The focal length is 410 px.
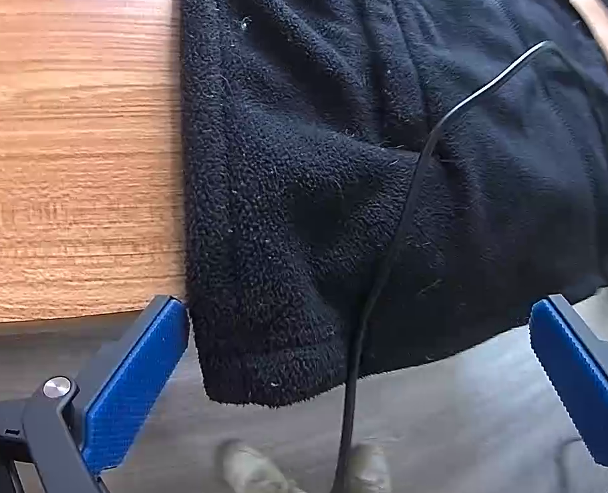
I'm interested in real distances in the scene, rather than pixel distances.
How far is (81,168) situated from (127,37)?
64 mm

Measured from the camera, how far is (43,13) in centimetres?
13.2

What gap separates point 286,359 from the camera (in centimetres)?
14.0

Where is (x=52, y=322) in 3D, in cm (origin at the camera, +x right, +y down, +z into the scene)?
(-8.2, 2.8, 11.5)

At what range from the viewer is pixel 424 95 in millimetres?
195

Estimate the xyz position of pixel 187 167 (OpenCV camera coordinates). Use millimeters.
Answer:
(-42, -27, 141)

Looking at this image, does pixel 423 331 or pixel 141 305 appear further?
pixel 423 331

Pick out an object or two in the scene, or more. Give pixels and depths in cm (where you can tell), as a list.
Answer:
- wooden table (0, 61)
- black fleece jacket (380, 73): 19.2 cm
- thin black cable (380, 274)

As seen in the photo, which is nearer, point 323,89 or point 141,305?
point 141,305

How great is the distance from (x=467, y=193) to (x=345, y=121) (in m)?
0.069

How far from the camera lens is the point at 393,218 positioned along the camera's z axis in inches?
6.61

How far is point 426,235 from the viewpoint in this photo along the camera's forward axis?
17.3cm

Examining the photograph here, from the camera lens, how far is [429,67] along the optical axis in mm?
203

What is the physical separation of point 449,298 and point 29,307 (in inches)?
6.59

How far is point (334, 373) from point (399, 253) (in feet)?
0.182

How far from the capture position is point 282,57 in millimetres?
173

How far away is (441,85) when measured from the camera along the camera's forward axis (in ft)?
0.661
